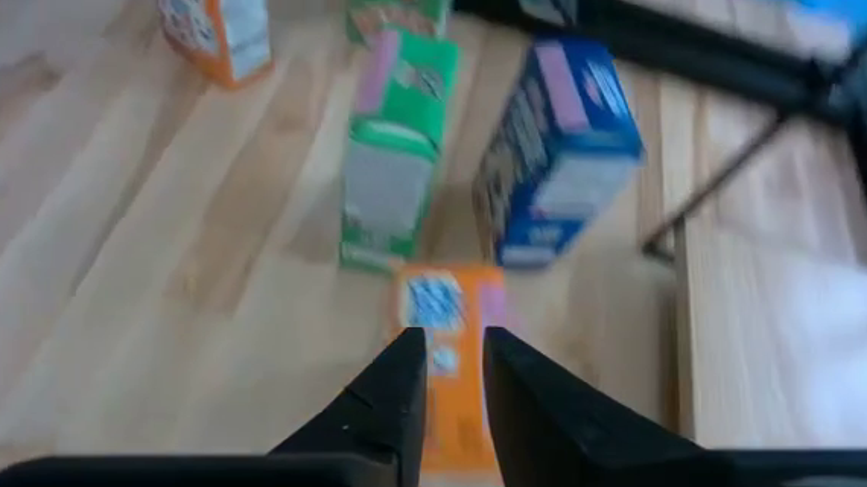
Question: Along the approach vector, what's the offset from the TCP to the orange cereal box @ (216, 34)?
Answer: About 10.2 in

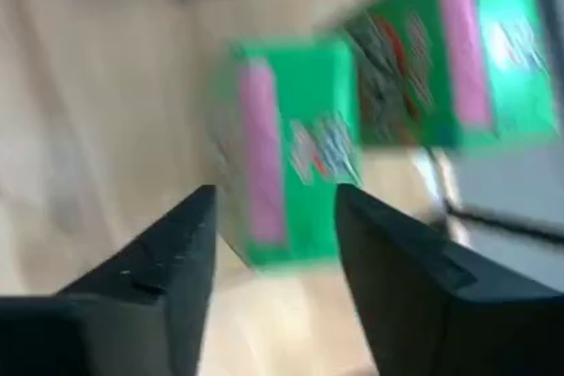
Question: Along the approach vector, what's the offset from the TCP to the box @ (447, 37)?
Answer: About 2.3 in

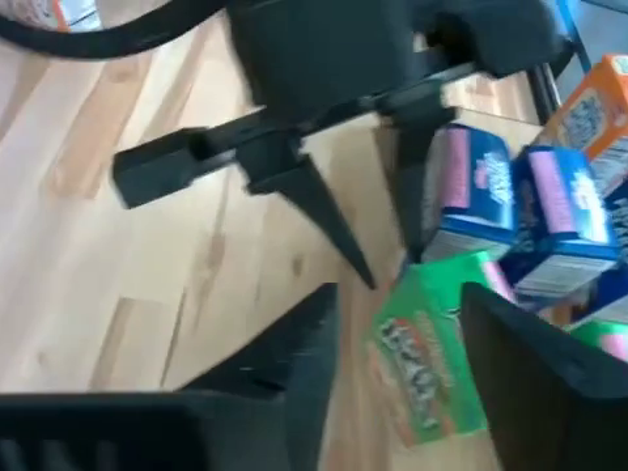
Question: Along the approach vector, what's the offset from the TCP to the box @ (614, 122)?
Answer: About 8.7 in

